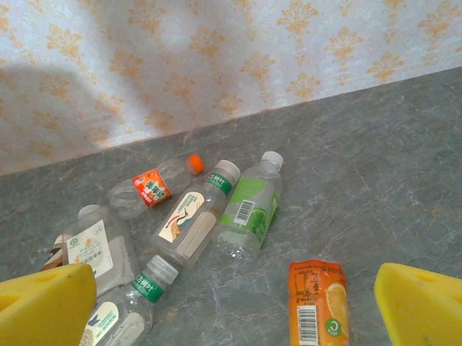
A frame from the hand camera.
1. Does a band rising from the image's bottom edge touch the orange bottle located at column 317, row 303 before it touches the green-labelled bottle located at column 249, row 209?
Yes.
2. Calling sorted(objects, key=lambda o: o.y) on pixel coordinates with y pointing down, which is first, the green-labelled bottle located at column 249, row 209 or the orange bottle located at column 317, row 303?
The green-labelled bottle.
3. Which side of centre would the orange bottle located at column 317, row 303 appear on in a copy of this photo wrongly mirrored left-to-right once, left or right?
Left.
